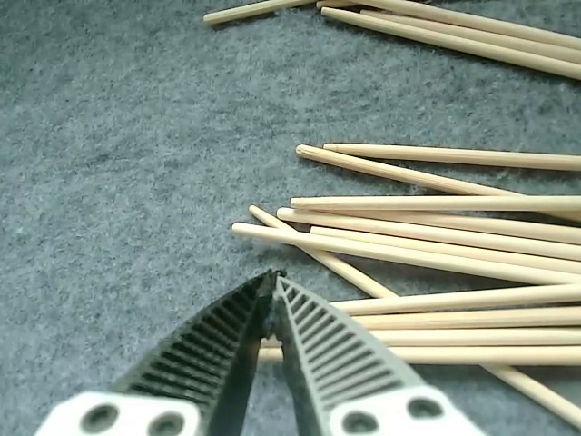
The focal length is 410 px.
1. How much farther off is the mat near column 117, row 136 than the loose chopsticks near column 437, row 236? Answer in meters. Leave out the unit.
0.067
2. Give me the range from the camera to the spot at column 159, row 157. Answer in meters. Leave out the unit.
0.211
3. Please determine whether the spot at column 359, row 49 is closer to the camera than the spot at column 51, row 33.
yes
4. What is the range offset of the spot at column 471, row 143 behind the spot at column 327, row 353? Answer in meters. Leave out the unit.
0.076
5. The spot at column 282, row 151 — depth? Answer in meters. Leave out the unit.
0.192
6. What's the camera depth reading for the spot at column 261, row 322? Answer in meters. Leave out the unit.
0.121
